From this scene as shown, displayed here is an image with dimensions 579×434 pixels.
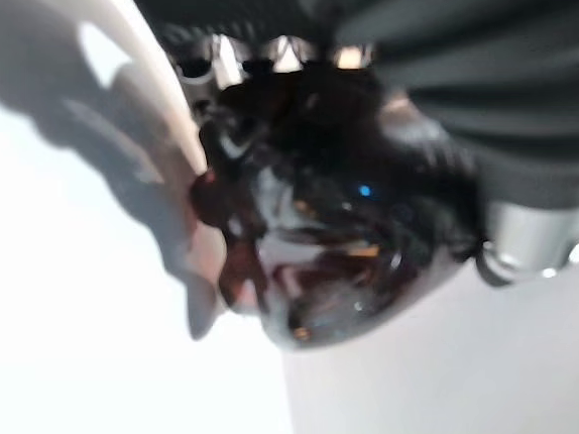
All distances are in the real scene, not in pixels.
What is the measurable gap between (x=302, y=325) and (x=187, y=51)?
3.31 inches

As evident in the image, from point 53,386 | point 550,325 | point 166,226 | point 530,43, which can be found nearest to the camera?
point 530,43

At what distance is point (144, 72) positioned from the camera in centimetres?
11.9

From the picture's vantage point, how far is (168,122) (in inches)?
4.89

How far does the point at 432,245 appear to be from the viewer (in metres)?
0.089

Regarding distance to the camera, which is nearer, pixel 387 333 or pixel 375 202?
pixel 375 202

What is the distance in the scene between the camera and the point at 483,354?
0.161 m

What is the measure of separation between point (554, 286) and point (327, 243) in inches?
6.15

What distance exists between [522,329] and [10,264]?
20.7cm

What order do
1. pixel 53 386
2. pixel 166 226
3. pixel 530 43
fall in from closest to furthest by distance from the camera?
1. pixel 530 43
2. pixel 53 386
3. pixel 166 226

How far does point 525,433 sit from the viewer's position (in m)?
0.135

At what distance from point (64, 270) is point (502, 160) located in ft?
0.325

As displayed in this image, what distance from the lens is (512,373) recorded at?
15.2cm

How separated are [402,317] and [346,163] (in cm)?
14.1

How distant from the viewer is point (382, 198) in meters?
0.085

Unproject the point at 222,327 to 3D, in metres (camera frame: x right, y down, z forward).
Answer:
(-0.028, 0.046, 0.131)

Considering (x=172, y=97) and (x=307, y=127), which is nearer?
(x=307, y=127)

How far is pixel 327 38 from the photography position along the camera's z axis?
71mm

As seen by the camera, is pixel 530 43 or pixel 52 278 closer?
pixel 530 43

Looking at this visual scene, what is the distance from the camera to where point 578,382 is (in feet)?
0.452

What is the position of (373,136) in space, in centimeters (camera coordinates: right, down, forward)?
(2.3, -2.2, 8.6)

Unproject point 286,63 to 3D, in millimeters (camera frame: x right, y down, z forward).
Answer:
(-1, -70, 147)

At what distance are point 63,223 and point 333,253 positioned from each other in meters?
0.069
